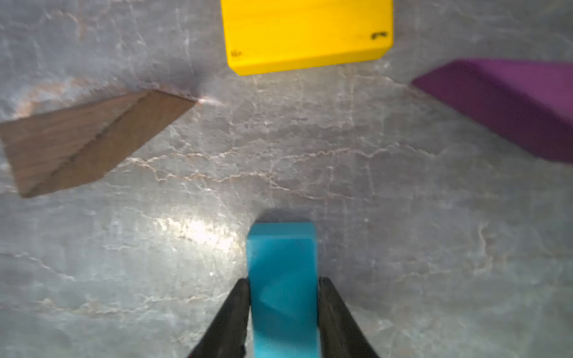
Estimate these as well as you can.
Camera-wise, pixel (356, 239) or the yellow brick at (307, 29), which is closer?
the yellow brick at (307, 29)

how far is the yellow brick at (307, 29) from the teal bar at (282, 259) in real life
around 8.0 cm

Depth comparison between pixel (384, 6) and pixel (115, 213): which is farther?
pixel (115, 213)

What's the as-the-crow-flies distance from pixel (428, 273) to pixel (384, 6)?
around 10.5 cm

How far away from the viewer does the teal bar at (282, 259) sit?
around 8.7 cm

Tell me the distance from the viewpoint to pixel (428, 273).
around 10.2 cm

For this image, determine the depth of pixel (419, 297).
around 10.5 cm

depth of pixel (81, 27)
around 8.9 cm

